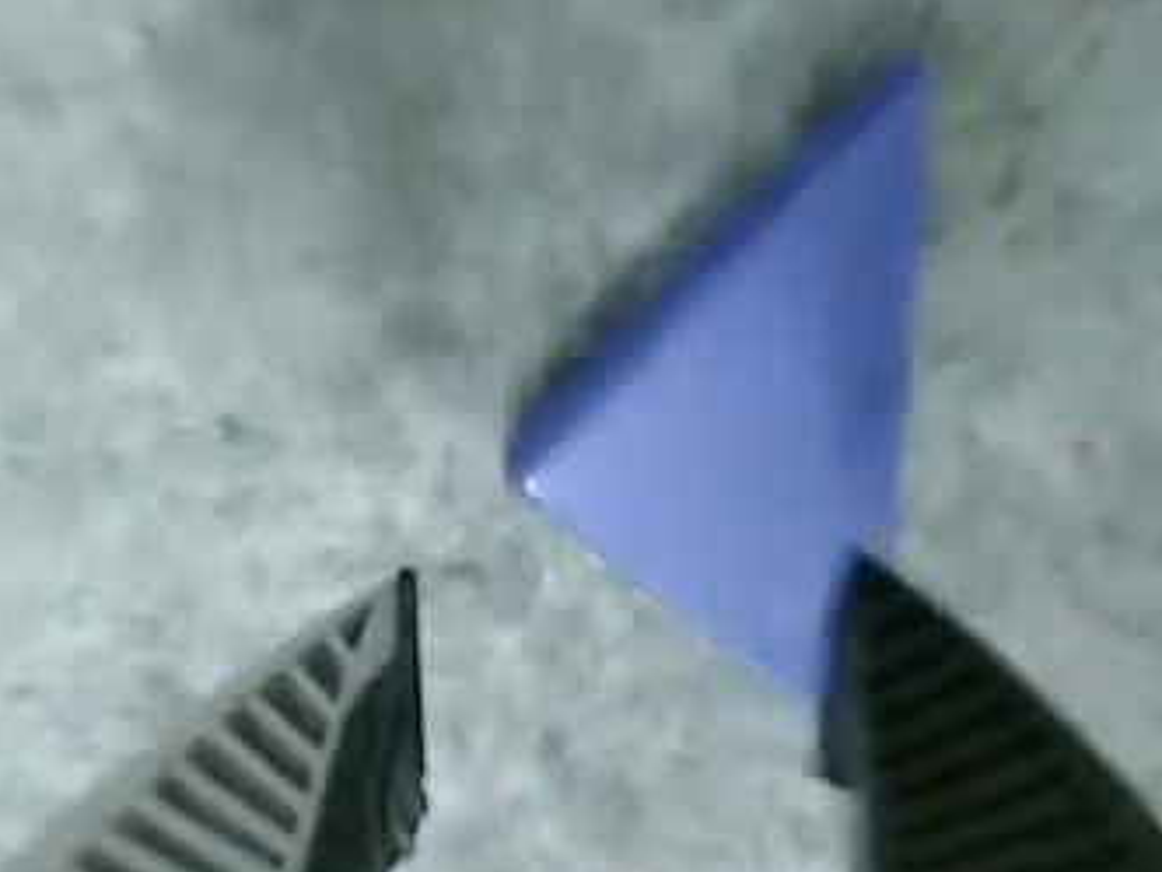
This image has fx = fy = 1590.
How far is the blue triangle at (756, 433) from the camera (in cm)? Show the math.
Physical size: about 4.2 cm
Edges: (642, 586), (926, 207)
Size in pixels = sqrt((926 - 642)^2 + (586 - 207)^2) = 474 px
Distance from the camera = focal length * physical size / size in pixels = 1590 * 4.2 / 474 = 14.1 cm
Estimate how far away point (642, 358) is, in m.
0.136
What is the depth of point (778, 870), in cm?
16.7
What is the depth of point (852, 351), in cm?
13.7
